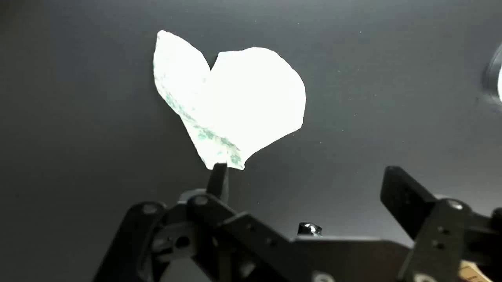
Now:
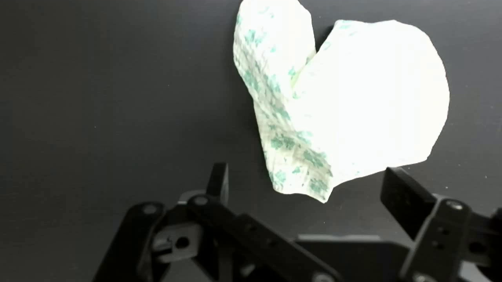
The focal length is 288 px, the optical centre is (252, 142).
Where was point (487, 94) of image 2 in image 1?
[326, 79]
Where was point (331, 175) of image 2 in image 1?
[239, 150]
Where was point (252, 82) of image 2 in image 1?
[171, 102]
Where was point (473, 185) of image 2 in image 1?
[336, 138]
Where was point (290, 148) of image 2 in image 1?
[211, 138]
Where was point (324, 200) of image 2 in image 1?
[242, 168]
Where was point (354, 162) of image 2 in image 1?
[255, 139]
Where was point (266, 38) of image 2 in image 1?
[172, 77]
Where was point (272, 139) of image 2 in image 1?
[198, 135]
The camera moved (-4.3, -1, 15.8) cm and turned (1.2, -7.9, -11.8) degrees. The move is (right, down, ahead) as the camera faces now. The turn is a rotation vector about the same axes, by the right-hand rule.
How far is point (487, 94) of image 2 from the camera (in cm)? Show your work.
In image 1: (326, 79)
Lens distortion: small
Without the rotation = (326, 79) rotated by (-1.2, 7.9, 11.8) degrees = (381, 104)
Shift in x = 381 - 487 = -106 px
Pixels from centre = 381 - 252 = 129 px
Depth = (focal length * move right - pixels from centre * move ahead) / shift = (288 * (-4.3) - 129 * 15.8) / (-106) = (-1238.4 - 2038.2) / (-106) = -3276.6 / (-106) = 30.9 cm
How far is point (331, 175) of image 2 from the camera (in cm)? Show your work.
In image 1: (239, 150)
Lens distortion: small
Without the rotation = (239, 150) rotated by (-1.2, 7.9, 11.8) degrees = (277, 157)
Shift in x = 277 - 331 = -54 px
Pixels from centre = 277 - 252 = 25 px
Depth = (focal length * move right - pixels from centre * move ahead) / shift = (288 * (-4.3) - 25 * 15.8) / (-54) = (-1238.4 - 395) / (-54) = -1633.4 / (-54) = 30.2 cm
